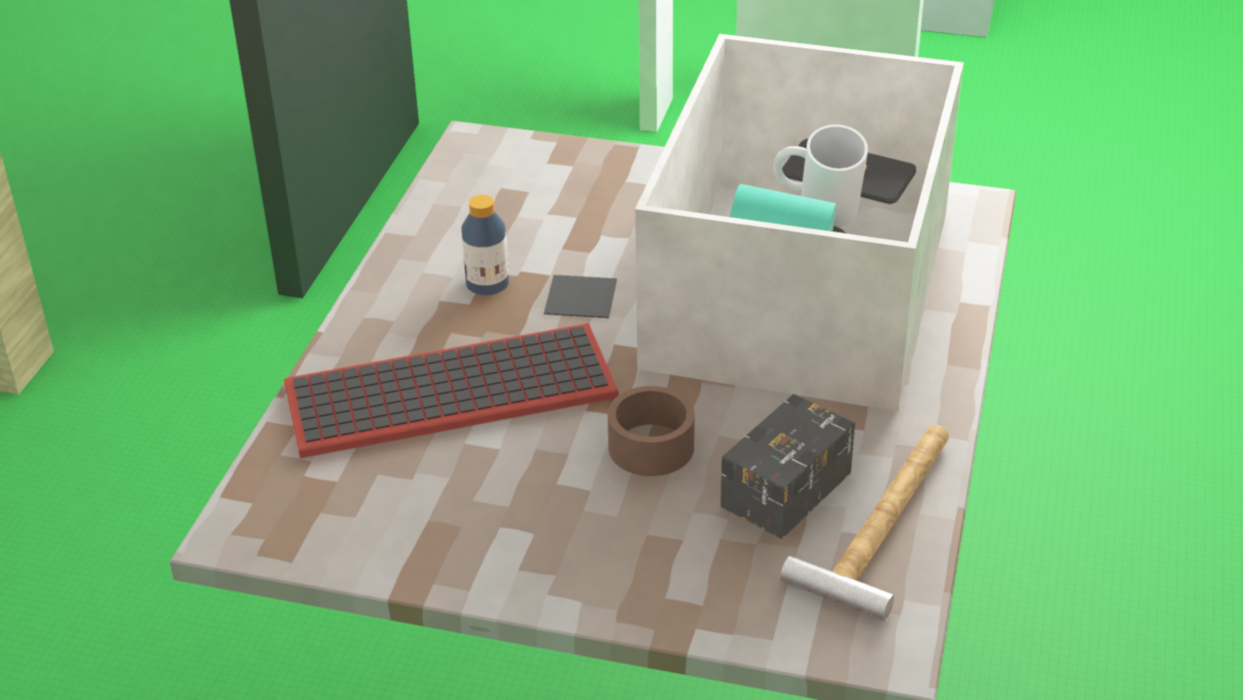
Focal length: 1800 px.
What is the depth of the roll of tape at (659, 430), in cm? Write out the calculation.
Actual span ≈ 9.0 cm
Endpoints: (608, 430), (693, 430)
Span in pixels = 693 − 608 = 85 px
Depth = focal length × actual span / span in pixels = 1800 × 9.0 / 85 = 190.6 cm
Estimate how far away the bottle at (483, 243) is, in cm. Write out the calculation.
Actual span ≈ 12.6 cm
Endpoints: (480, 194), (488, 294)
Span in pixels = √((488 − 480)² + (294 − 194)²) = 100 px
Depth = focal length × actual span / span in pixels = 1800 × 12.6 / 100 = 226.8 cm
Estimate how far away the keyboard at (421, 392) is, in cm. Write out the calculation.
Actual span ≈ 35.6 cm
Endpoints: (291, 418), (604, 358)
Span in pixels = √((604 − 291)² + (418 − 358)²) = 319 px
Depth = focal length × actual span / span in pixels = 1800 × 35.6 / 319 = 200.9 cm
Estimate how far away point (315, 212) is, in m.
3.27
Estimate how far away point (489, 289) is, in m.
2.17
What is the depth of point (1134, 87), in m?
3.82
